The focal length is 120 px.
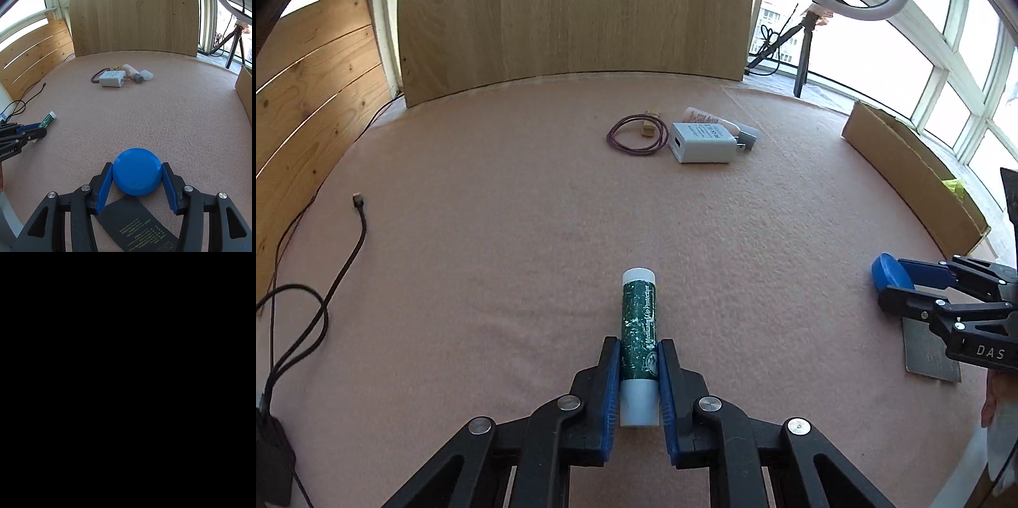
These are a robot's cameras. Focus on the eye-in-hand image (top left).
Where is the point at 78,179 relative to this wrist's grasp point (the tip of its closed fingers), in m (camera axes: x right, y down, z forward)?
(-0.074, 0.020, 0.005)

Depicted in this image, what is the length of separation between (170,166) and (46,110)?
0.284 metres

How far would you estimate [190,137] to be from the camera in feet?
0.450

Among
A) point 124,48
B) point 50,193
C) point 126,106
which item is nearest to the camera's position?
point 50,193

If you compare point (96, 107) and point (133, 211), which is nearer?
point (133, 211)

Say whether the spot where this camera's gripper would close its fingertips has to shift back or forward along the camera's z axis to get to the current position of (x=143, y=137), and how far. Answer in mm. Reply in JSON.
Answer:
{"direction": "forward", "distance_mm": 25}

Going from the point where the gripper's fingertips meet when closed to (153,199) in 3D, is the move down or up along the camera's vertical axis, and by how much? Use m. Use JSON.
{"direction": "down", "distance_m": 0.029}

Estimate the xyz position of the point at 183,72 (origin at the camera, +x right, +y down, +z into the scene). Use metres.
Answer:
(0.132, -0.130, 0.238)

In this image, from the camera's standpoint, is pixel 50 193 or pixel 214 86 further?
pixel 214 86

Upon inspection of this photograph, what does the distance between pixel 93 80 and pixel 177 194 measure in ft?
0.930

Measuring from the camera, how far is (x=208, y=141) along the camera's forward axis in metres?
0.127

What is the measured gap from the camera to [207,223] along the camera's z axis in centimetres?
6.9

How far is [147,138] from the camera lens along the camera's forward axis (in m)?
0.149

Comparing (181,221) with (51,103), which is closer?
(181,221)

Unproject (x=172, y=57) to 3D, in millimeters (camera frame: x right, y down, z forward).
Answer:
(137, -215, 304)

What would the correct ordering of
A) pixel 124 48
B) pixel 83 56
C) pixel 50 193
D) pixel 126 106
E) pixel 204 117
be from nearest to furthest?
pixel 50 193
pixel 204 117
pixel 126 106
pixel 124 48
pixel 83 56

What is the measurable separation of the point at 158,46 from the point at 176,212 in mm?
452

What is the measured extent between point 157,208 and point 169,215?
0.051 feet

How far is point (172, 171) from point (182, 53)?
0.401m

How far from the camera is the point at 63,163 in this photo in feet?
0.484

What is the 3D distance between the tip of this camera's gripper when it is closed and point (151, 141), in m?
0.038

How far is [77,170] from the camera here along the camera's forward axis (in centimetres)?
13.8

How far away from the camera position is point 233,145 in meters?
0.114

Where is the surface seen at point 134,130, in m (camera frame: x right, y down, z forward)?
(0.011, 0.006, 0.160)

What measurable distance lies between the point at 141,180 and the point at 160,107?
11.6 centimetres

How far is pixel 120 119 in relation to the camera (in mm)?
177

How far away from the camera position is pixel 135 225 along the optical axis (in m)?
0.087
